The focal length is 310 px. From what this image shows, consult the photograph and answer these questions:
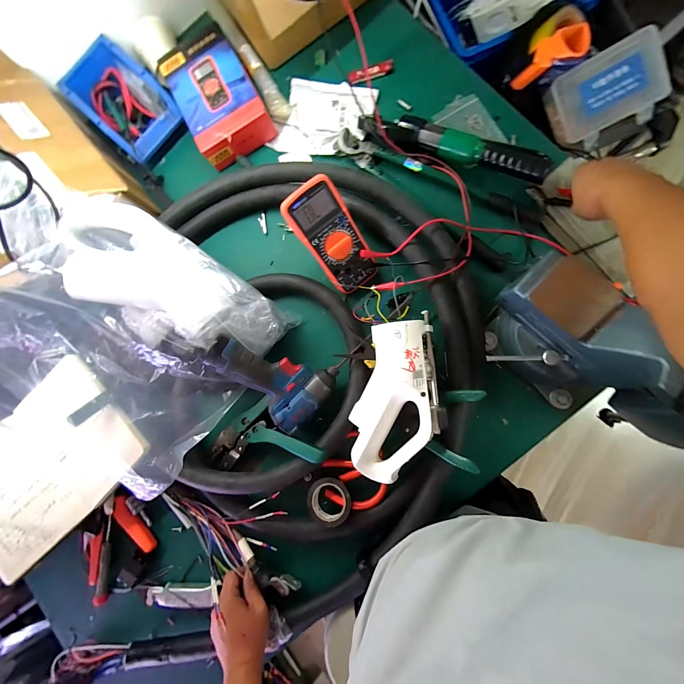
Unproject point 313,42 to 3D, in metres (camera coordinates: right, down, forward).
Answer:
(-0.052, -0.545, 0.556)

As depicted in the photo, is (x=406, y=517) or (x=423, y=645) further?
(x=406, y=517)

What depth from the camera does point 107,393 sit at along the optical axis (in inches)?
18.21

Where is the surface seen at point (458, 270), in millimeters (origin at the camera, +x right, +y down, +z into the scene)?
(174, -107, 456)

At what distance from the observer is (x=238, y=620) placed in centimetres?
41.9

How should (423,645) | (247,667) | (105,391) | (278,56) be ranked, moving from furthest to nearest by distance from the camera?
(278,56), (105,391), (247,667), (423,645)

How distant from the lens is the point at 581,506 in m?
1.176

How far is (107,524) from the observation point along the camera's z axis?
0.520 meters

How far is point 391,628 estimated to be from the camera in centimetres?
25.8

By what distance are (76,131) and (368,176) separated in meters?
0.472

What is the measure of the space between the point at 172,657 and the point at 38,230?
2.206 ft

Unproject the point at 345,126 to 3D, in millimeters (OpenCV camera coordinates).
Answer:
(7, -380, 540)

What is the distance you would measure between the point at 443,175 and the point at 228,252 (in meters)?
0.390

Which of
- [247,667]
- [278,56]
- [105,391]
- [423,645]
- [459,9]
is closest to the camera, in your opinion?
[423,645]

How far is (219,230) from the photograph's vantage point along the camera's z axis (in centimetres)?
54.0

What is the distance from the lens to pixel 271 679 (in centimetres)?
116.7

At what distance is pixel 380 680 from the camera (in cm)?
21.6

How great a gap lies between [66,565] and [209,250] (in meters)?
0.612

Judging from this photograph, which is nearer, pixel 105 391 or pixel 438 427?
pixel 438 427

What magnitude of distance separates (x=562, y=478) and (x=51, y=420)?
153.5 centimetres

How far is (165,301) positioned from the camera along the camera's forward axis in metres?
0.448

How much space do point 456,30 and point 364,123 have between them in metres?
0.365

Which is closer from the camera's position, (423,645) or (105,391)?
(423,645)
